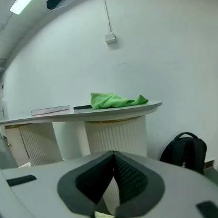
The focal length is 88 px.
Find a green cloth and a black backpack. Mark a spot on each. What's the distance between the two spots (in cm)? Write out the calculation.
Green cloth: pixel (115, 100), depth ≈ 24.4 cm
Black backpack: pixel (184, 151), depth ≈ 41.1 cm
Offset in the image plane ≈ 49.1 cm
Depth offset = 41.1 - 24.4 = 16.7 cm
Straight-line distance = √(offset in the image plane² + depth offset²) = √(49.1² + 16.7²) = 51.9 cm
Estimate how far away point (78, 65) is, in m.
0.748
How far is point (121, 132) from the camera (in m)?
0.275
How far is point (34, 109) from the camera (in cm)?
101.1
